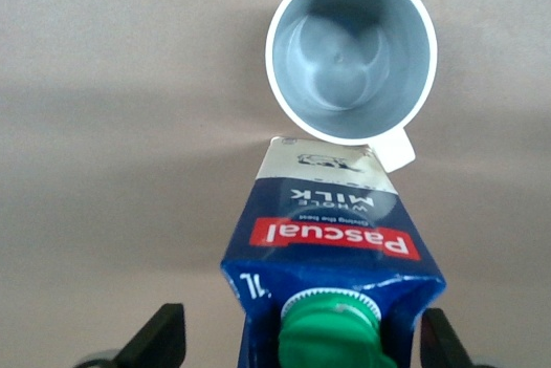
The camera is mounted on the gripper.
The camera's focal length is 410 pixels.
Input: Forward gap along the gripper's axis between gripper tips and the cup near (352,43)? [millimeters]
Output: 124 millimeters
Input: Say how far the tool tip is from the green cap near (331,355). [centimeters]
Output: 5.1 centimeters
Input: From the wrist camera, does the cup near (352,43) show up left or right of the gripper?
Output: right
